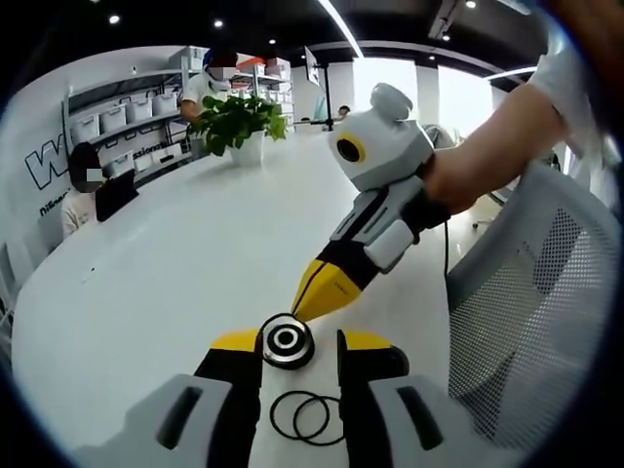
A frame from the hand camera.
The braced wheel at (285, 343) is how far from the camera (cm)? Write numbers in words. fifteen centimetres
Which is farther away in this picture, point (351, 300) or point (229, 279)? point (229, 279)
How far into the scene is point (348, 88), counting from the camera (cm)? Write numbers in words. three hundred ninety-six centimetres
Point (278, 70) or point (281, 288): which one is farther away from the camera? point (278, 70)
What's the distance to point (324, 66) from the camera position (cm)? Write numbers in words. one hundred forty-seven centimetres
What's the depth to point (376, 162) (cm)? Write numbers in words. fourteen centimetres
